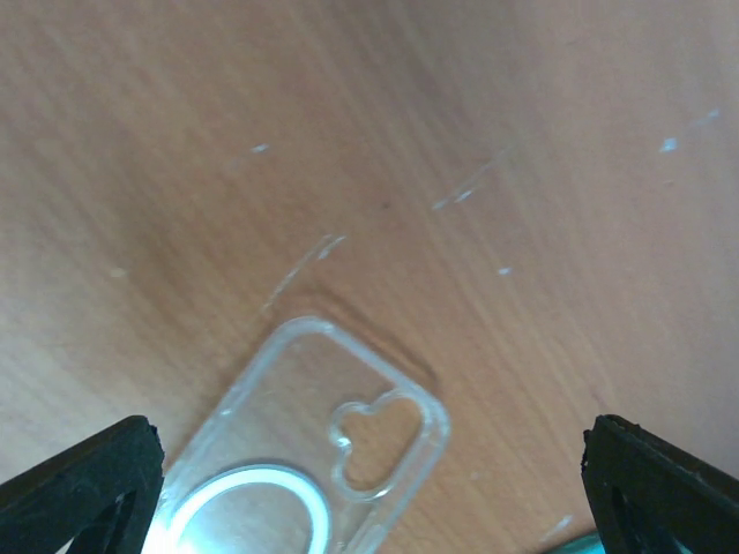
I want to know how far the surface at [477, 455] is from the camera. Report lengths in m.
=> about 0.187 meters
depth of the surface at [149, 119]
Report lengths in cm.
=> about 12.7 centimeters
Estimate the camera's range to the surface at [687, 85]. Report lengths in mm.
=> about 209 millimeters
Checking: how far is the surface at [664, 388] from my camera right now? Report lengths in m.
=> about 0.229 meters
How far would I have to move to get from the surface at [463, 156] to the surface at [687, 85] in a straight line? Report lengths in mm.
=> about 129 millimeters
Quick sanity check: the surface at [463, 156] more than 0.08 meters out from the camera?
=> yes
